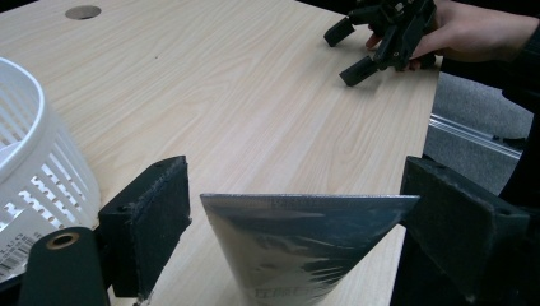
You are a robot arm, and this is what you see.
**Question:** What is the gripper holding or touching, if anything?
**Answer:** A silvery, flat-ended tube is between its jaws, though it's not clear whether they are gripping it.

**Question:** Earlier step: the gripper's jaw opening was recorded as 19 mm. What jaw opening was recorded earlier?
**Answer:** The recorded jaw opening was 19 mm.

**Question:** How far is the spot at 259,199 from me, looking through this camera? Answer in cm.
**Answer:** 6.1

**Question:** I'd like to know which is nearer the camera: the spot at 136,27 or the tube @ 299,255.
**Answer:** tube @ 299,255

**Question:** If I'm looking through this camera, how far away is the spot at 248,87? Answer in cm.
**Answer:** 33.7

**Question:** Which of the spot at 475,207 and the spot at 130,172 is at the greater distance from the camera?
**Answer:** spot at 130,172

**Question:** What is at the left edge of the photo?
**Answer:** It is a white plastic basket with slots in its side.

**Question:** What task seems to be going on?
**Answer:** Picking up a silvery tube

